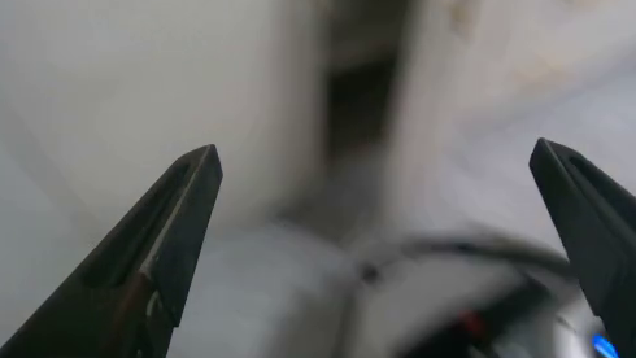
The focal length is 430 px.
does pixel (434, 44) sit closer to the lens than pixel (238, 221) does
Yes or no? yes
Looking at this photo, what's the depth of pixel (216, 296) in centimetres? About 84.5 centimetres from the camera.
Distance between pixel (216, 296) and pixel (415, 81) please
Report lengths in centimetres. Around 57.0 centimetres.
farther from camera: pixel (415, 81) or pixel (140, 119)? That would be pixel (415, 81).
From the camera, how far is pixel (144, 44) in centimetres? Close to 49.4 centimetres.
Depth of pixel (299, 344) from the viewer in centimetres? Estimated at 80.2 centimetres.
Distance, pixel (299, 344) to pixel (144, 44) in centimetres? About 58.2 centimetres, straight-line.
